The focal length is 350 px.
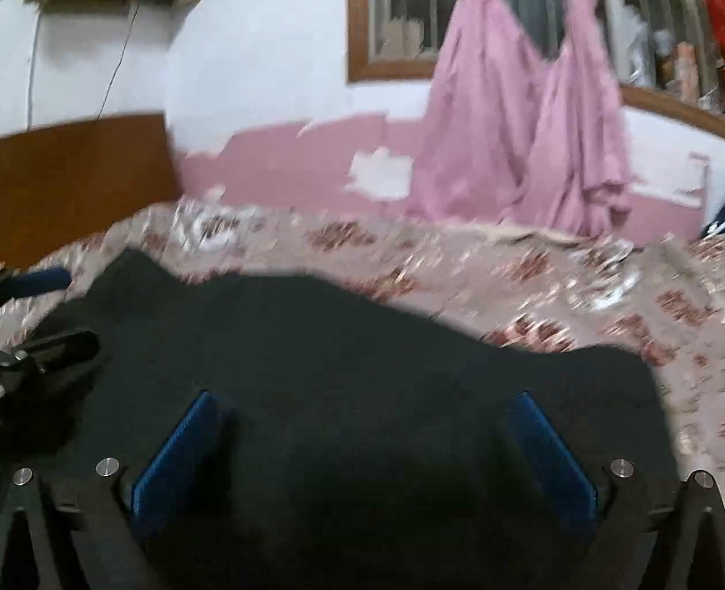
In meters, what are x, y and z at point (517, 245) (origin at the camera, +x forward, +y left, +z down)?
(0.803, -0.382, -0.122)

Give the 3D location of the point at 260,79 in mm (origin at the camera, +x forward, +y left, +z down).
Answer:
(1104, 383, -805)

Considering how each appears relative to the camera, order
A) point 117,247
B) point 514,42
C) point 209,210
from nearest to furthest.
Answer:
point 514,42
point 117,247
point 209,210

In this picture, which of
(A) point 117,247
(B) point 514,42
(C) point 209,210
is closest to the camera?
(B) point 514,42

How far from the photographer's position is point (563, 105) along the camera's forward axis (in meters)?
0.767

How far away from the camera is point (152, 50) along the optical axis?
3.520 ft

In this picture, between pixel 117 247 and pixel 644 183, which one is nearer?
pixel 644 183

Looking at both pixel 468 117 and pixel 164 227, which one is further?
pixel 164 227

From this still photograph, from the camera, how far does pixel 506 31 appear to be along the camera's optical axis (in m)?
0.744

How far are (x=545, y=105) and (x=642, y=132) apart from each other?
0.338 metres

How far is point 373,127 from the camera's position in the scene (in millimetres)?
1051

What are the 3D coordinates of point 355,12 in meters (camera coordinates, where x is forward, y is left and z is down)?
(0.897, 0.022, -0.935)

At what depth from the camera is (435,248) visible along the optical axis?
0.734 meters

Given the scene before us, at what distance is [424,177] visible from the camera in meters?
1.037

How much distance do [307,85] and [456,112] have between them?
0.528 metres

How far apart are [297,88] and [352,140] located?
0.291 meters

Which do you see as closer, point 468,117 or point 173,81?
point 468,117

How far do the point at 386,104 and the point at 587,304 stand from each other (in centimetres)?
83.4

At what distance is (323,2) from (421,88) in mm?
497

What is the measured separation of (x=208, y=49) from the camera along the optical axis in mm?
1101

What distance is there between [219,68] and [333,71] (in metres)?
0.526

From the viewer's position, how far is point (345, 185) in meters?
1.164

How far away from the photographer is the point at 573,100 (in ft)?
2.467
